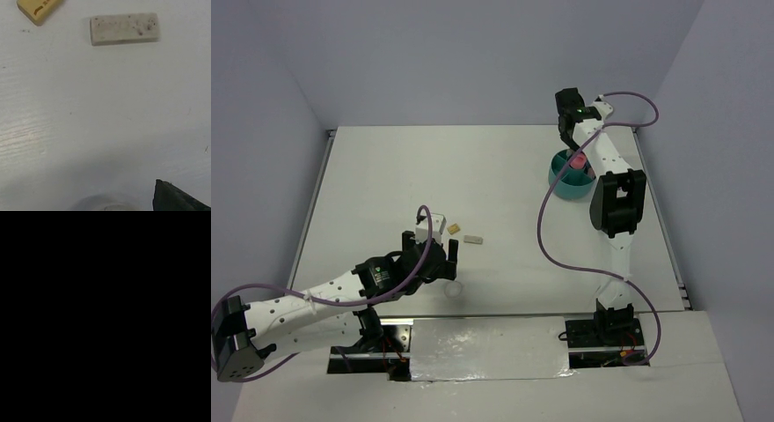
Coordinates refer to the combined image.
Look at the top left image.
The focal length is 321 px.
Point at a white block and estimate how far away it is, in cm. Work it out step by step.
Pixel: (124, 28)
Edge pixels: (89, 31), (158, 26)
Apparent span = √((158 - 89)² + (31 - 26)²) = 69 px
Physical span ≈ 5.5 cm
Distance from the camera = focal length · physical span / apparent span = 321 · 5.5 / 69 = 25.6 cm
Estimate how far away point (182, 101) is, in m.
0.264
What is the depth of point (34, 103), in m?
0.254
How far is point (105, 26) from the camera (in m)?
0.251
